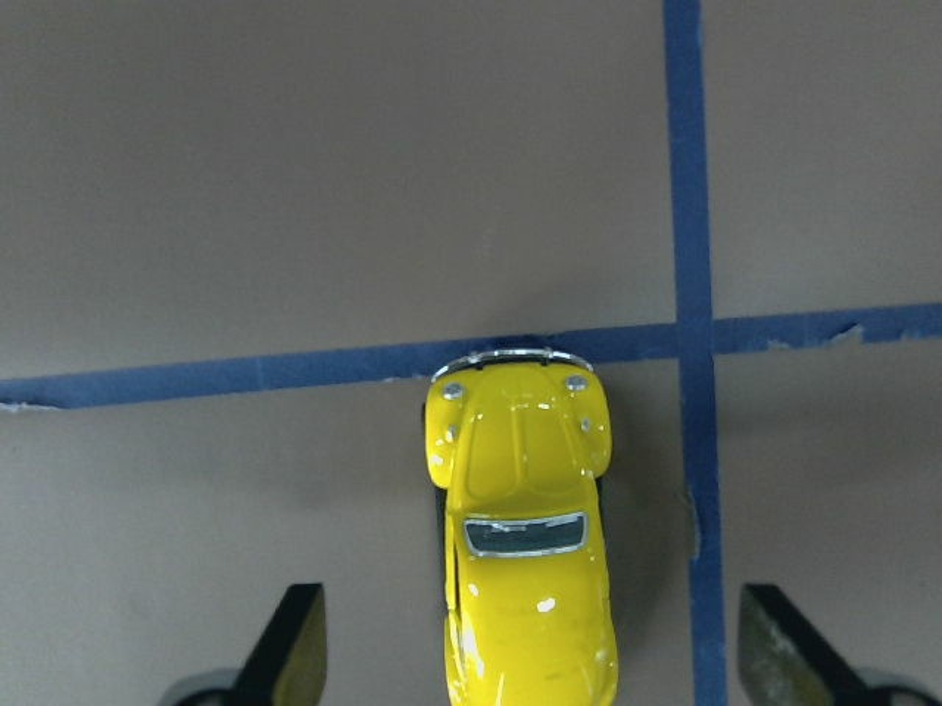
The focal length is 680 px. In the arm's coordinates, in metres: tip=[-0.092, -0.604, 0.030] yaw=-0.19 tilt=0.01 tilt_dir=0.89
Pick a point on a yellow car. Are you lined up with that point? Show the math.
Yellow car: pixel (523, 559)
Spot straight below the gripper: (527, 597)
Gap right in the image ≈ -0.001 m
Gap up in the image ≈ 0.009 m
Image right, in the arm's axes = (cos(yaw), sin(yaw)) = (cos(-0.19), sin(-0.19)) = (0.982, -0.189)
Image up, in the arm's axes = (-sin(yaw), cos(yaw)) = (0.189, 0.982)
Move = gap right * image right + gap up * image up = -0.001 * (0.982, -0.189) + 0.009 * (0.189, 0.982) = (0.001, 0.009) m
New position = tip + move = (-0.092, -0.604) + (0.001, 0.009) = (-0.091, -0.595) m
Distance to move = sqrt(0.001^2 + 0.009^2) = 0.009 m
Lined up (within 0.02 m)? 0.009 < 0.02, so yes
